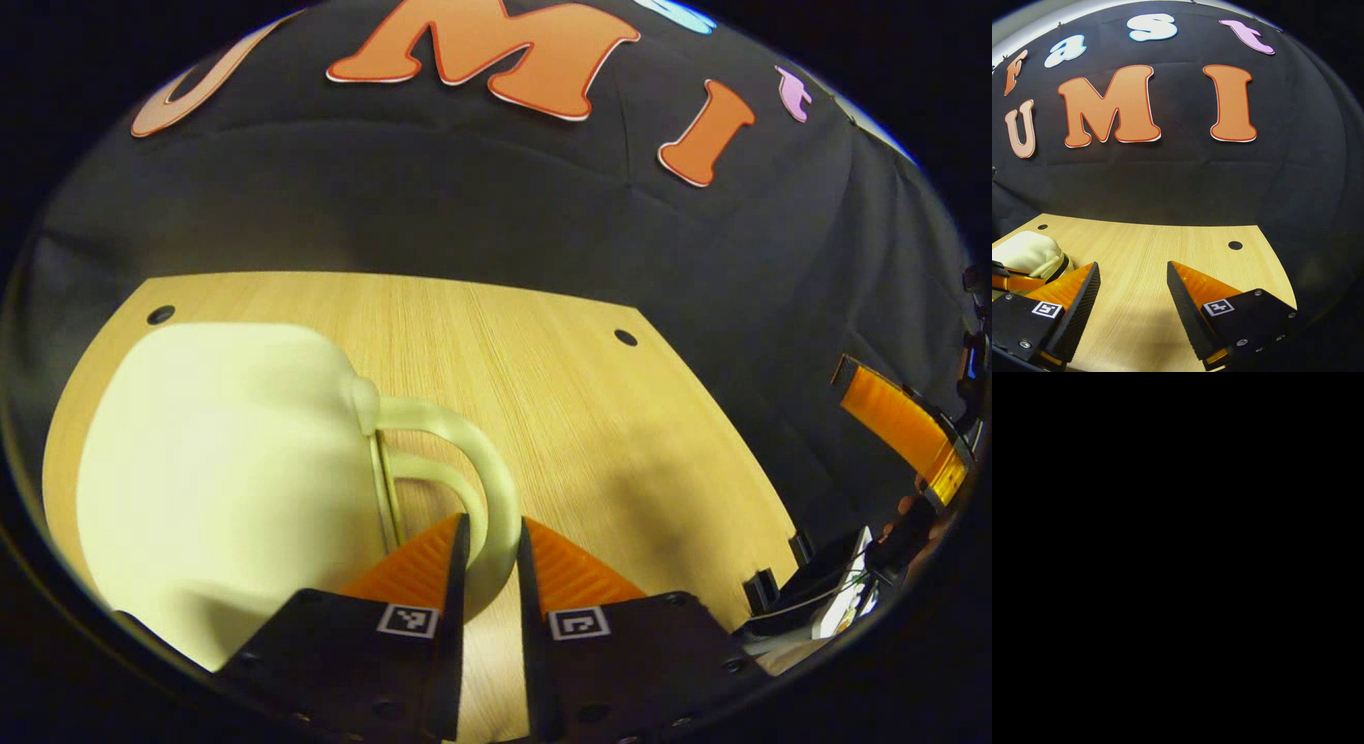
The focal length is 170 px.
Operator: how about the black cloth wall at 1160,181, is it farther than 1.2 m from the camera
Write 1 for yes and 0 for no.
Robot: 0
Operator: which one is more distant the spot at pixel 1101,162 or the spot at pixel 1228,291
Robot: The more distant is the spot at pixel 1101,162.
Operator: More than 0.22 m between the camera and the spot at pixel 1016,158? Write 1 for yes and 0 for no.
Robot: 1
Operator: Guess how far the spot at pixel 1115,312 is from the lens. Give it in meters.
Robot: It's about 0.284 m away.
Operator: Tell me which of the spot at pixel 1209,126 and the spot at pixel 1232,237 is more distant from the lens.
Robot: The spot at pixel 1232,237, by depth.
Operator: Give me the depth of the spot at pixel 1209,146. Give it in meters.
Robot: It's roughly 0.539 m from the lens.
